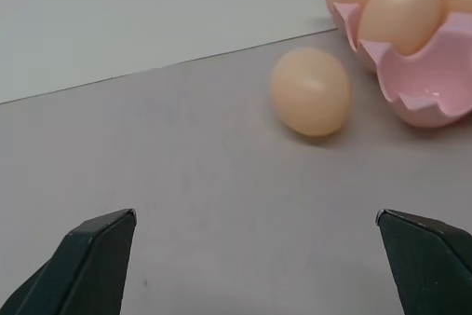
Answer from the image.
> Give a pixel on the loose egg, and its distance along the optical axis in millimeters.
(311, 90), 170 mm
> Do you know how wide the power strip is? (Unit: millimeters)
There isn't a power strip in this view.
